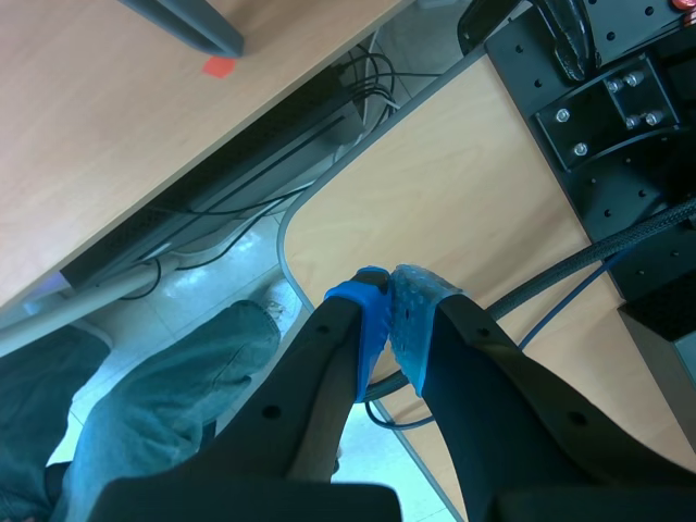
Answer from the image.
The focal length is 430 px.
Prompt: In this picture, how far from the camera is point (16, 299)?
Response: About 45.2 centimeters

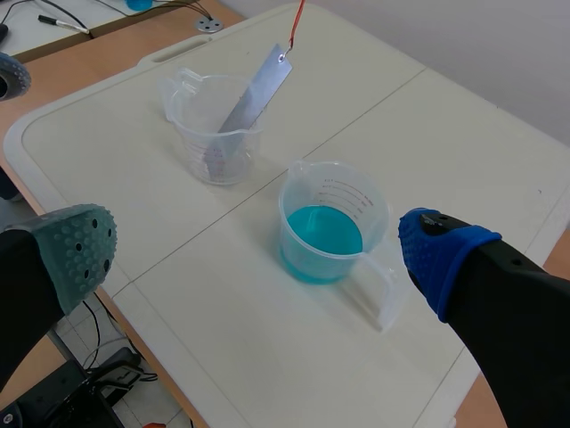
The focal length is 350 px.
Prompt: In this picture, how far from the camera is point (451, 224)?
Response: About 9.5 centimeters

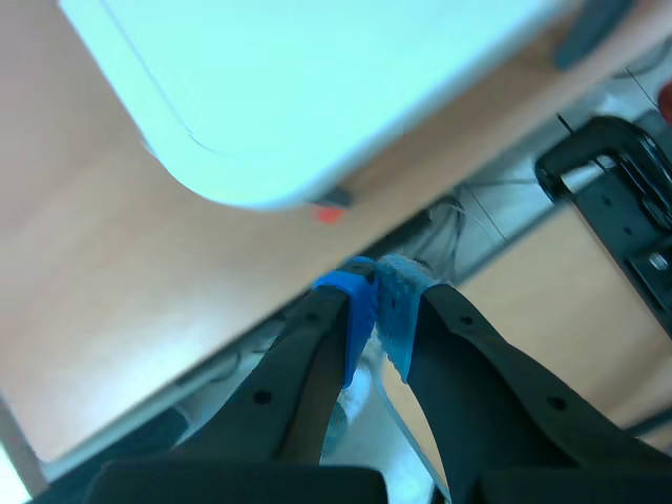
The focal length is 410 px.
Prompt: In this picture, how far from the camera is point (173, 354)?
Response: About 47.4 centimeters

